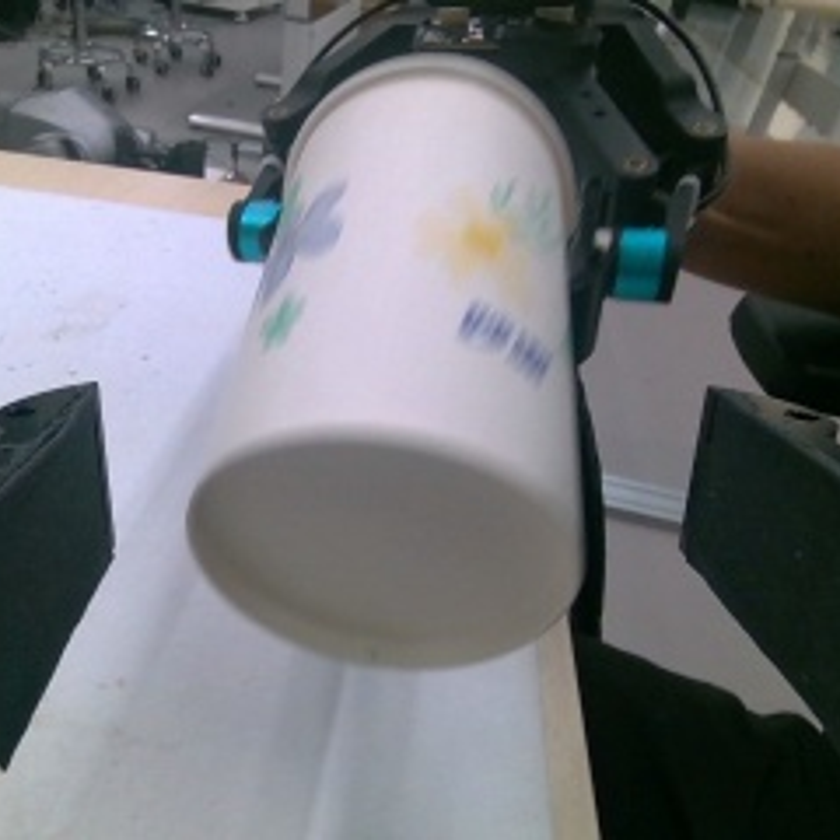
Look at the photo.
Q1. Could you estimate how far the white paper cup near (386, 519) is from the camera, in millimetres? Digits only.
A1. 98

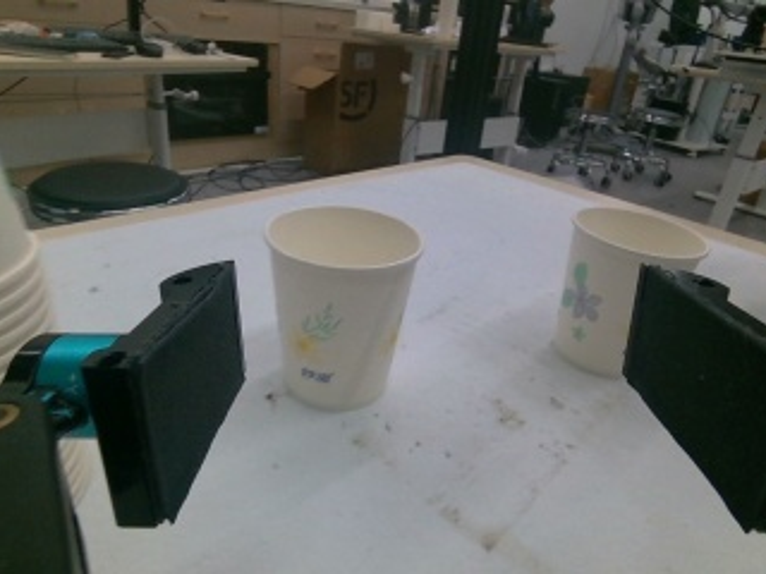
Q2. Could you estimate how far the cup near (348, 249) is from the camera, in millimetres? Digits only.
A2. 264

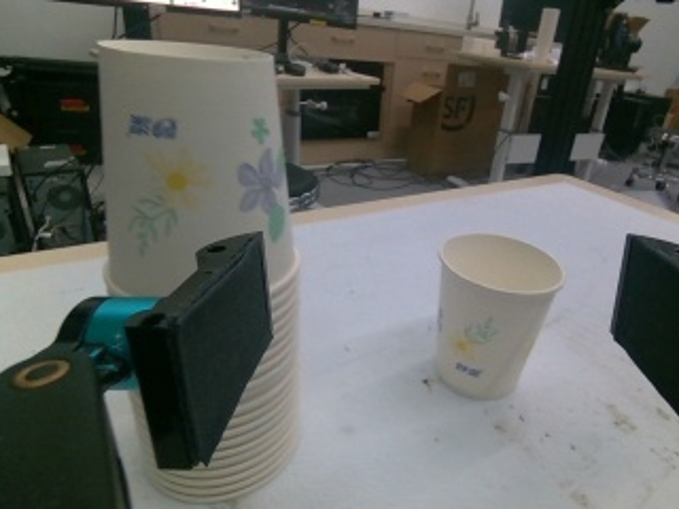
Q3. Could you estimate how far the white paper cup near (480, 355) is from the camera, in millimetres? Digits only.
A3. 253

